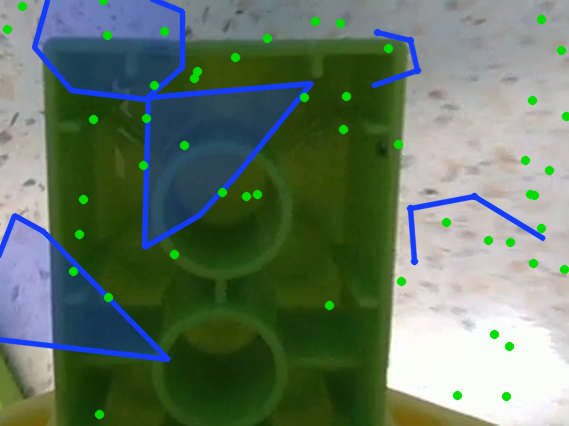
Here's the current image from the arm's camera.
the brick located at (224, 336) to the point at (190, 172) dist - 20 millimeters
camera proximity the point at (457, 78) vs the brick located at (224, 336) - the brick located at (224, 336)
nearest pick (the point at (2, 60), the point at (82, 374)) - the point at (82, 374)
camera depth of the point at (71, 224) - 70 millimeters
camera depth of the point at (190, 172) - 79 millimeters
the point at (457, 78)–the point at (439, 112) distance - 8 millimeters
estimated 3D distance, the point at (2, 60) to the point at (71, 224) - 94 millimeters
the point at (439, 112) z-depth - 148 millimeters
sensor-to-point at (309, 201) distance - 85 millimeters
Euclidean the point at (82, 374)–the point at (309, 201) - 33 millimeters
